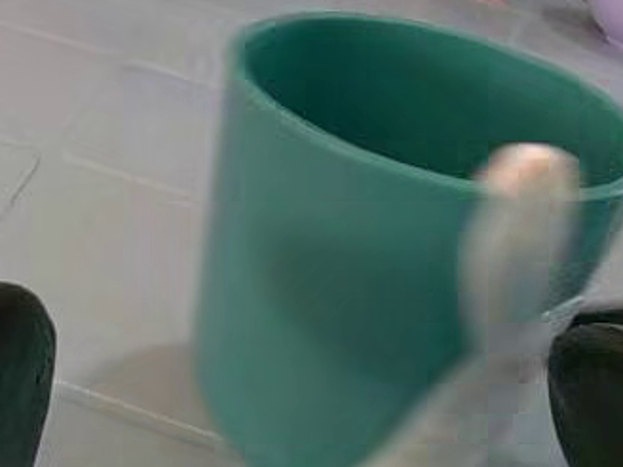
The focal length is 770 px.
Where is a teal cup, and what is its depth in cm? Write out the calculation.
Pixel: (327, 312)
Endpoints: (207, 243), (580, 292)
Apparent size = sqrt((580 - 207)**2 + (292 - 243)**2) = 376 px
Physical size ~ 7.3 cm
Distance from the camera = focal length * physical size / apparent size = 770 * 7.3 / 376 = 14.9 cm
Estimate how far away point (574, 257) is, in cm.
12.9
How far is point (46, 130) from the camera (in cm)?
30.8
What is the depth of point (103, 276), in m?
0.240
